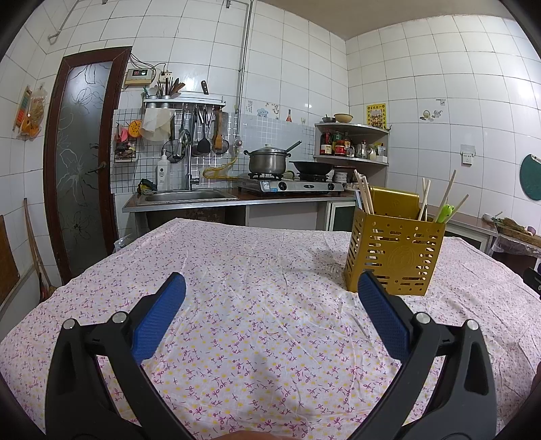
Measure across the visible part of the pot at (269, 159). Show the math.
True size ≈ 16.9 cm
Edge pixels: (272, 147), (275, 174)
Apparent size = √((275 - 272)² + (174 - 147)²) = 27 px
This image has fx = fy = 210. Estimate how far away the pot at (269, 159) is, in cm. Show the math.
Distance = focal length · true size / apparent size = 210 · 16.9 / 27 = 131.4 cm
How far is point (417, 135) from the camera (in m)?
1.441
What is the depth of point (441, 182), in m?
1.306
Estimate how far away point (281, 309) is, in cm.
25.5
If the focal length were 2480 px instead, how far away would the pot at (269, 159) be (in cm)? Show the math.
Distance = focal length · true size / apparent size = 2480 · 16.9 / 27 = 1552.3 cm
